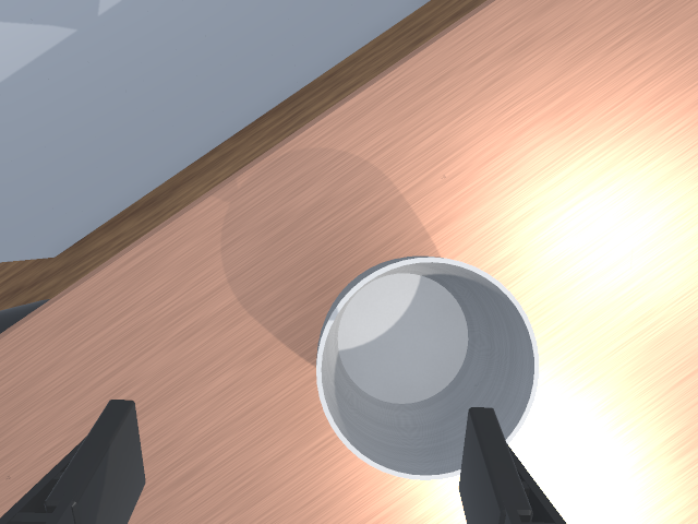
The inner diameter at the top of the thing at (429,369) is 6 centimetres.
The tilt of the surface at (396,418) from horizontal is 75 degrees.
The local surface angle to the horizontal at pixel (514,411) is 89 degrees.
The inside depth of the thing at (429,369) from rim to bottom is 5 centimetres.
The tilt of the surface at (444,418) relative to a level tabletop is 78 degrees.
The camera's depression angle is 86 degrees.
